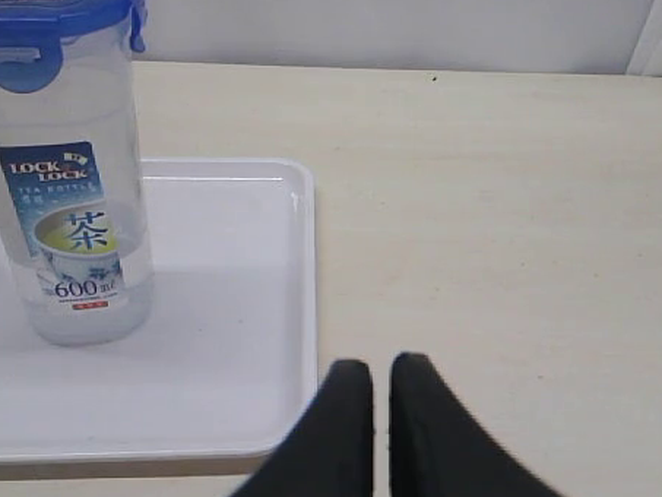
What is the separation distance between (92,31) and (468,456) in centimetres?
23.9

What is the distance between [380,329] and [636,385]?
0.139 metres

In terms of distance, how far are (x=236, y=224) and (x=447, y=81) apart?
1.007ft

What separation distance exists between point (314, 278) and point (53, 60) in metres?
0.197

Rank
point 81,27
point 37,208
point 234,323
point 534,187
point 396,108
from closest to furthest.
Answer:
1. point 81,27
2. point 37,208
3. point 234,323
4. point 534,187
5. point 396,108

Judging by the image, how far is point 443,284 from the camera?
43.9 cm

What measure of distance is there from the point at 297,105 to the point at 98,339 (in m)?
0.309

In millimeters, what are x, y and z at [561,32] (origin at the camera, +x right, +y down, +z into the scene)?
(219, -205, 679)

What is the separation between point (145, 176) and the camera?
1.699 ft

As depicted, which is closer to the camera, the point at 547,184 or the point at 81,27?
the point at 81,27

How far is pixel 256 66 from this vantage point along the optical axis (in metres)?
0.688

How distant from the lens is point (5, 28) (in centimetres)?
25.9

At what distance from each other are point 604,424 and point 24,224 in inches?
11.48

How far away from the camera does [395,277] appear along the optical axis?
0.442m

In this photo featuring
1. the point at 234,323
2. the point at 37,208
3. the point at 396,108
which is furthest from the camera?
the point at 396,108

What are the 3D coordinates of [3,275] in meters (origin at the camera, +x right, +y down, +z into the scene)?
(-0.188, 0.015, 0.425)

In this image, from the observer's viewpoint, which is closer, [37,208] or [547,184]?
[37,208]

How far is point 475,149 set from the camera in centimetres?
57.7

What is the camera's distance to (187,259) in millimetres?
446

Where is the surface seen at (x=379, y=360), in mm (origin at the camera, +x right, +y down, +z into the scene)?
(26, 60, 386)

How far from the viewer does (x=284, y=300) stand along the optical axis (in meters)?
0.420

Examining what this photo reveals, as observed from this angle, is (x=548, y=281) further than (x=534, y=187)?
No

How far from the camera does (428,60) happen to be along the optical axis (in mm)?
702
